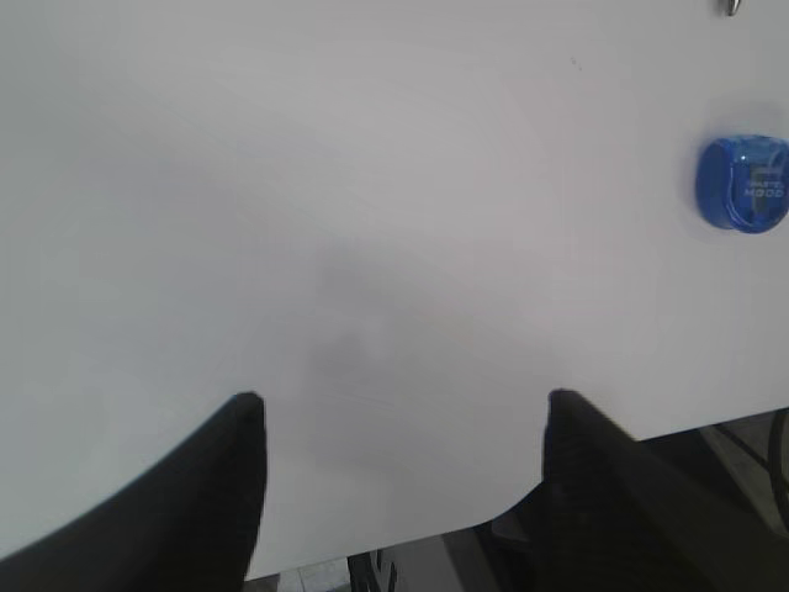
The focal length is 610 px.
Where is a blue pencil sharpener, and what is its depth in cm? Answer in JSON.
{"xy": [744, 169], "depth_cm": 24.4}
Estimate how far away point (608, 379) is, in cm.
27.8
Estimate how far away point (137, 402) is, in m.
0.24
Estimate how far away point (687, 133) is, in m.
0.26
